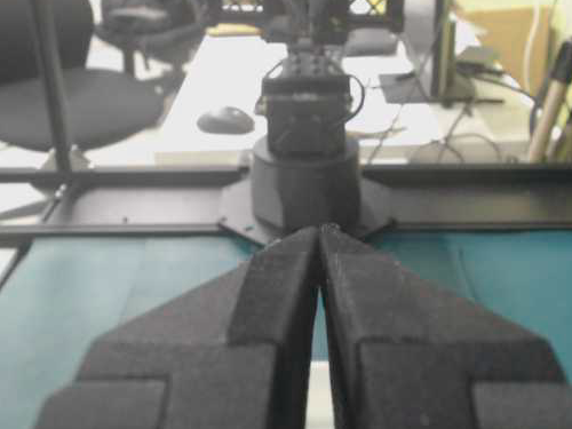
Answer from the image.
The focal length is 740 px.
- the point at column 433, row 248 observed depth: 82.9 cm
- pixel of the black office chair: column 24, row 53
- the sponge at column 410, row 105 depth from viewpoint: not in frame
